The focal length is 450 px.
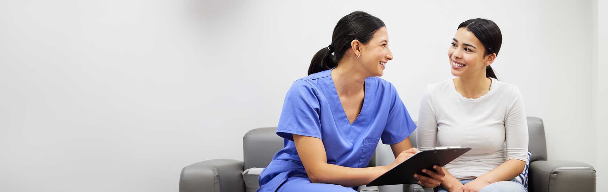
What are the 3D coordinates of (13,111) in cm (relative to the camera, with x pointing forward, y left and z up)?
(257, 167, -9)

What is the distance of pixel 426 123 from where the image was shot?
1.84 metres

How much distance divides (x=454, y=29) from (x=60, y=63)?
222 cm

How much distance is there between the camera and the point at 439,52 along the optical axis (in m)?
2.42

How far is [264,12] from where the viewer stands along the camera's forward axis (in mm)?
2514

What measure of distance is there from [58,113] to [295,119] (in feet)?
5.62

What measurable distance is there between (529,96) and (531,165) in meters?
0.47

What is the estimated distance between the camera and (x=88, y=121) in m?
2.59

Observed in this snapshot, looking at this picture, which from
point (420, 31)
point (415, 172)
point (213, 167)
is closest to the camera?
point (415, 172)

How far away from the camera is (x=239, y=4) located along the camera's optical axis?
2.52m

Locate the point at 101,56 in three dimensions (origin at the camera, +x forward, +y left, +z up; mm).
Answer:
(2557, 1161, 226)

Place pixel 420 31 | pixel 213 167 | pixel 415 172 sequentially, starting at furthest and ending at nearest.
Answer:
pixel 420 31, pixel 213 167, pixel 415 172

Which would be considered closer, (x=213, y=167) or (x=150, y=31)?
(x=213, y=167)

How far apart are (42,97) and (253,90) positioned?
1221mm

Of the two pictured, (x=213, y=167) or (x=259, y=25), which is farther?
(x=259, y=25)

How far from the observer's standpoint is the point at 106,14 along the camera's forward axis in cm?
254

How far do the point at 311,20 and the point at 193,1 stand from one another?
0.68 m

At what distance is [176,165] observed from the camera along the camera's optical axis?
103 inches

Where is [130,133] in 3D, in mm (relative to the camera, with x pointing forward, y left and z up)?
(2592, 1008, -218)

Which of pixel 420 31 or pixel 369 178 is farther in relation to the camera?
pixel 420 31

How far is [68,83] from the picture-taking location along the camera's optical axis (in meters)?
2.57

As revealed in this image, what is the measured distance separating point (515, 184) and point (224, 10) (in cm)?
171

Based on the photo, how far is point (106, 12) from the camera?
254 centimetres
